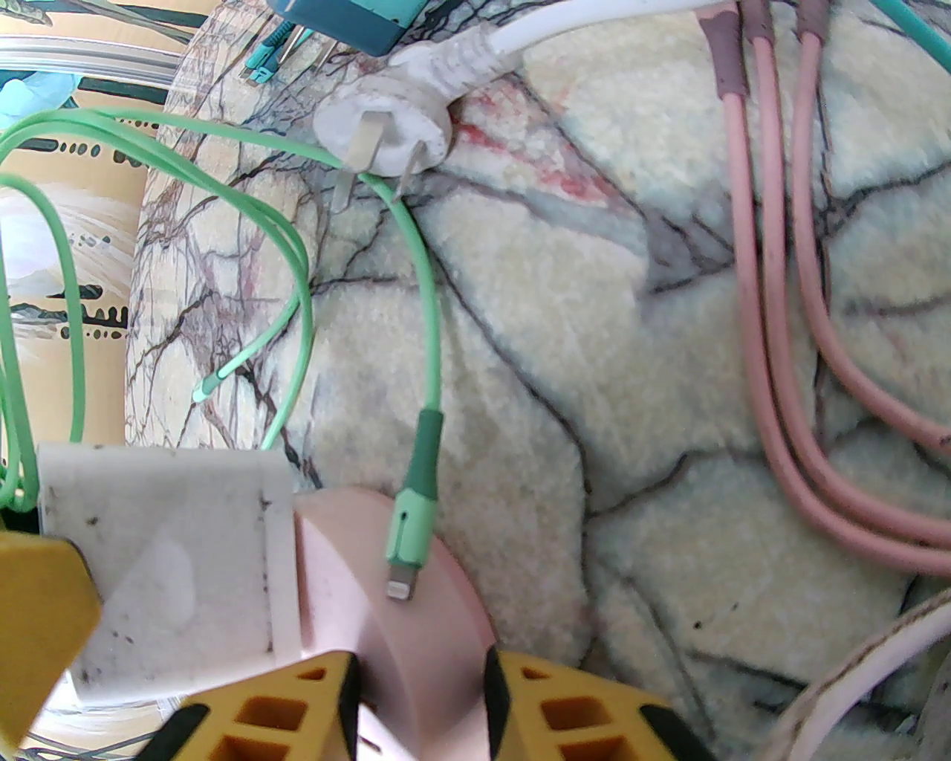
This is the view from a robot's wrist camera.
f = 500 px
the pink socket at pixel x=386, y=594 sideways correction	Left by 11 mm.
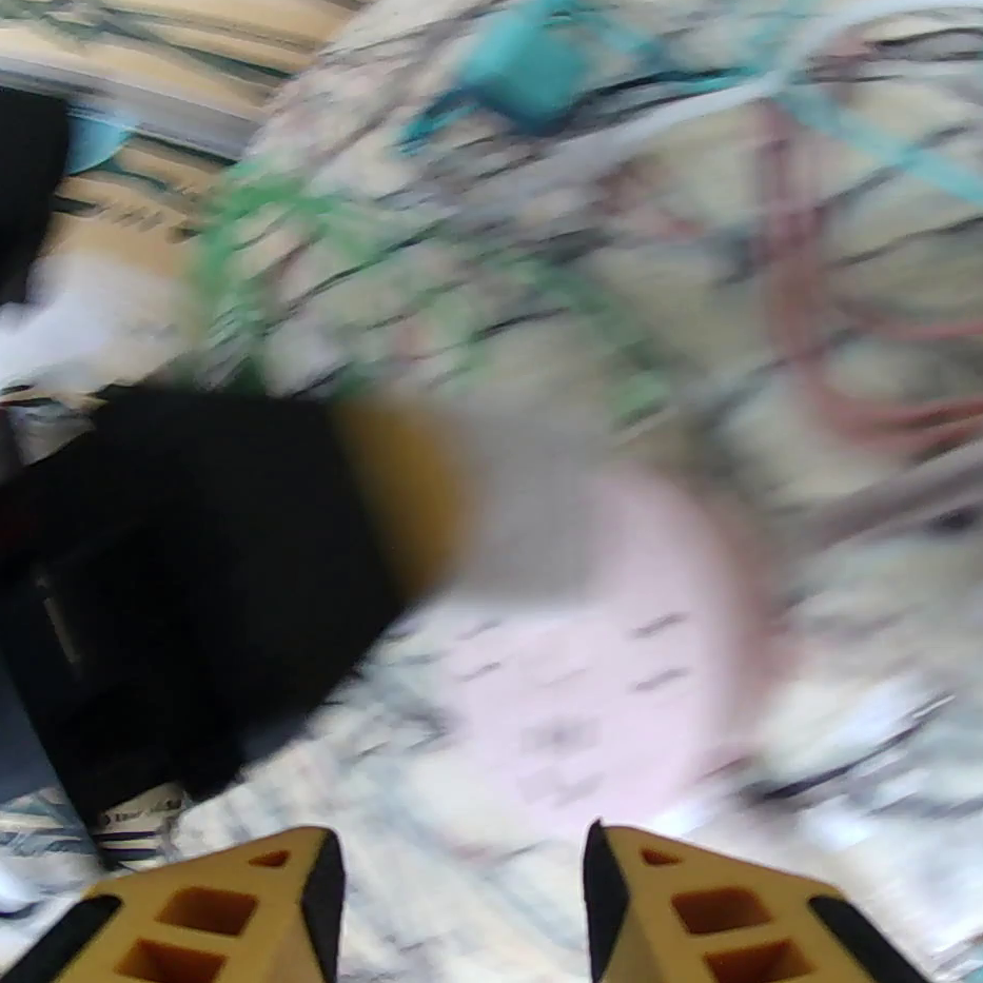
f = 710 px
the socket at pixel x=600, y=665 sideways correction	Right by 36 mm.
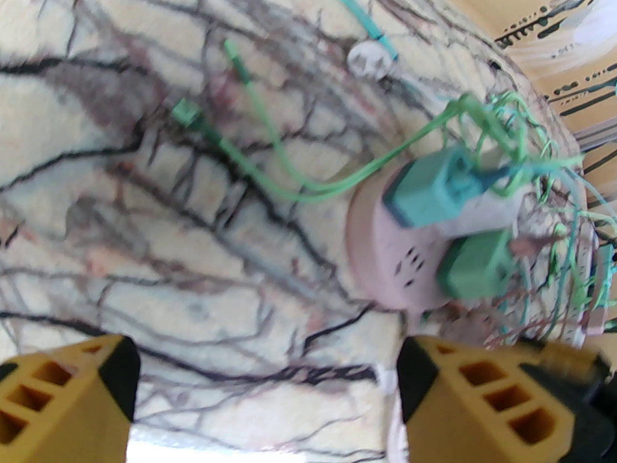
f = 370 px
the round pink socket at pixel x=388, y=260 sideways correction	Right by 77 mm.
